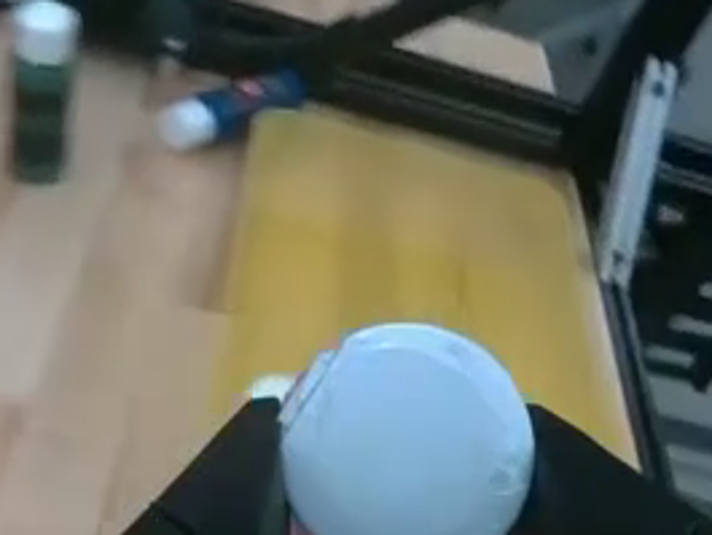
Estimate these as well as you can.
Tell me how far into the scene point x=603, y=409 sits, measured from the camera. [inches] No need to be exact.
20 inches
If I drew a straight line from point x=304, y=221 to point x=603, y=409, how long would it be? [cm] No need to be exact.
21 centimeters
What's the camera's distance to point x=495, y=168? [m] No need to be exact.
0.62 meters
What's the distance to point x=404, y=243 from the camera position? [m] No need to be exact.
0.54 meters
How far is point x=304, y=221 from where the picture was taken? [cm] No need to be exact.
53 centimeters
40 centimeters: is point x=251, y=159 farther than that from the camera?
Yes
